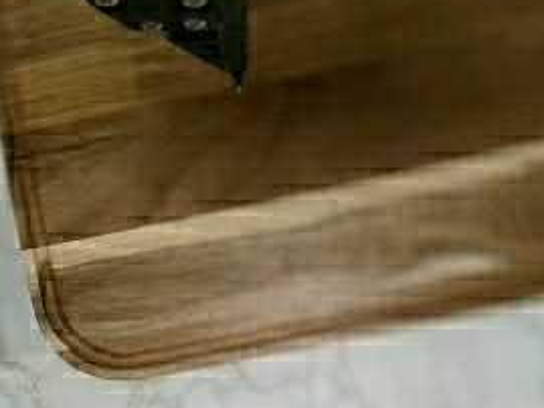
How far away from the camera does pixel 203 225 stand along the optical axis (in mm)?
383

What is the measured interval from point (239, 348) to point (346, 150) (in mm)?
138

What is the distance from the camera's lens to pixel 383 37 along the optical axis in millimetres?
397

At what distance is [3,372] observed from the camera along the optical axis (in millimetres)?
388

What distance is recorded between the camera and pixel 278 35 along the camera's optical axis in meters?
0.396

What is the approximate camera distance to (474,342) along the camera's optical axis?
15.44 inches

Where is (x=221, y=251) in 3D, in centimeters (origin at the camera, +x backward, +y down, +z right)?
(-38.2, 2.9, -3.1)

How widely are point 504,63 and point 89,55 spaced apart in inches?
10.27

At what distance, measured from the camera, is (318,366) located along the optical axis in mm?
389

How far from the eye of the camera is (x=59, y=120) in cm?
38.9

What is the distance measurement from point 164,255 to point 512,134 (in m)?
0.228

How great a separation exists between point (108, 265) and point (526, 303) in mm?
262

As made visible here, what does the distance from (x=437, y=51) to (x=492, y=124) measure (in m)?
0.057

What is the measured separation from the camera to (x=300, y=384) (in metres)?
0.388

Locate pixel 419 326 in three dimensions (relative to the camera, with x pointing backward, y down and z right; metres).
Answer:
(-0.391, 0.077, 0.093)

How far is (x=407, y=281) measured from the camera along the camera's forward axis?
1.252 feet

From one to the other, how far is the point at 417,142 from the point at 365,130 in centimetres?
3.4

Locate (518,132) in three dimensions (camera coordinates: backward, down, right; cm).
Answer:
(-39.0, -4.5, 15.4)
